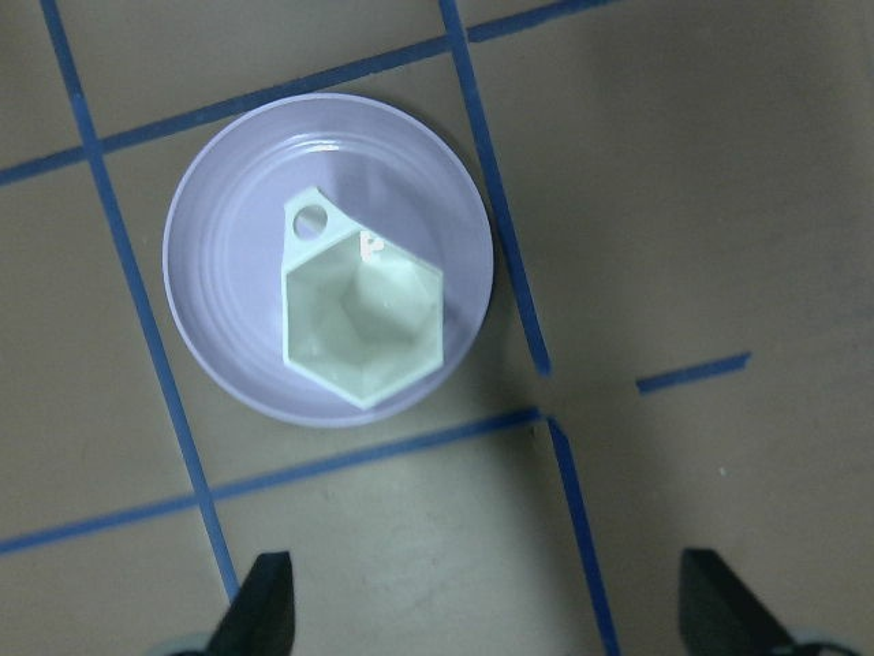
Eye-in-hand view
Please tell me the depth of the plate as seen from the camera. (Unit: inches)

16.8 inches

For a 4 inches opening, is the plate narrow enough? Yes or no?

no

